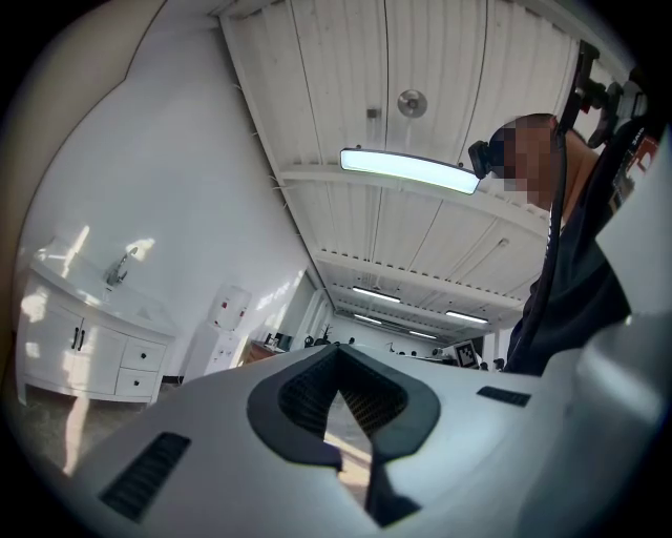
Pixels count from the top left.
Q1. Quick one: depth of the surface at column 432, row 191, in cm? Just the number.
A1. 139.4

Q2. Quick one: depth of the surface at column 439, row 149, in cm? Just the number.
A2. 117.1

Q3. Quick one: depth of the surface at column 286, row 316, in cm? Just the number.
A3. 368.8

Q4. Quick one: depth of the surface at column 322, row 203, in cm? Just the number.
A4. 237.3

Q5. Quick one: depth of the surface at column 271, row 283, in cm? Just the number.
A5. 259.5

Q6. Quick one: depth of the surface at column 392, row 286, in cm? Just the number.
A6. 397.9

